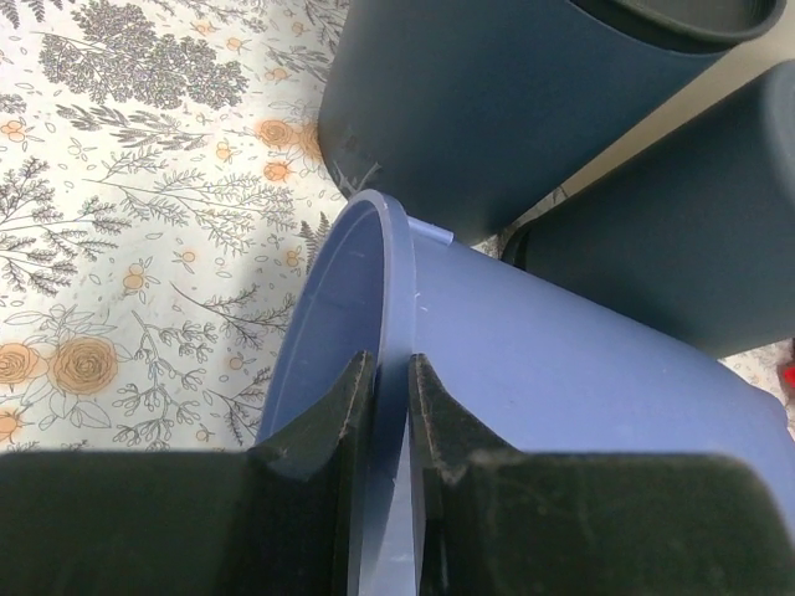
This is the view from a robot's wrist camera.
Q: how far are the fingertips from the navy container at pixel (462, 108)?
A: 20.0 cm B: 7.5 cm C: 12.3 cm D: 32.5 cm
=> A
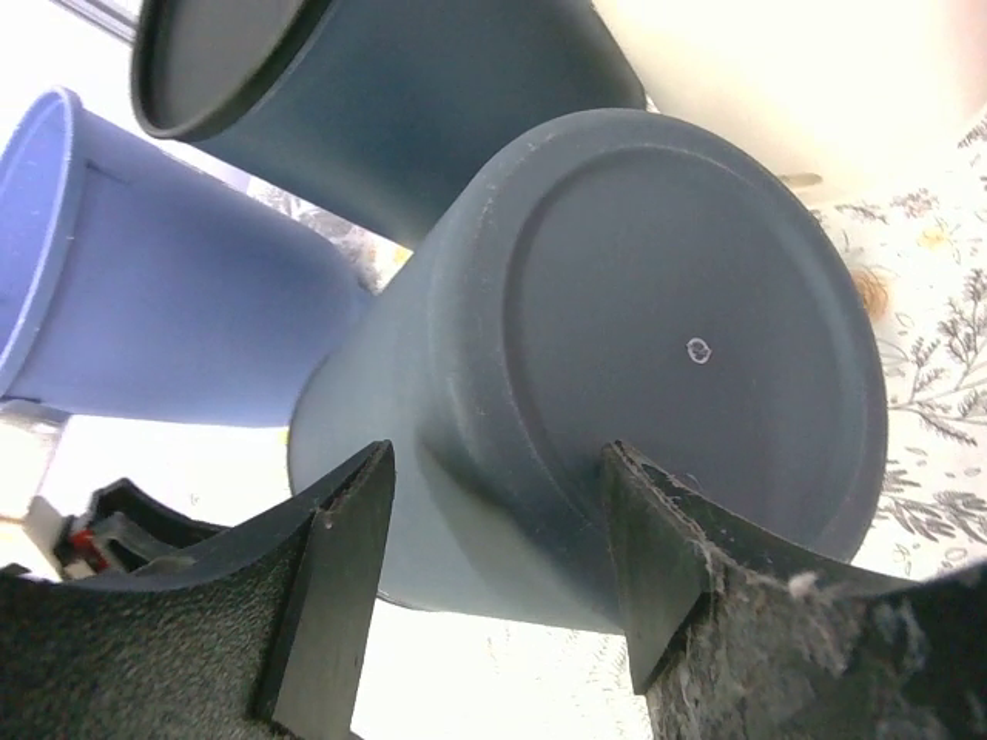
Q: how far are the fingertips from the navy container at pixel (165, 299)?
A: 21.0 cm B: 12.1 cm C: 36.4 cm D: 63.0 cm
=> C
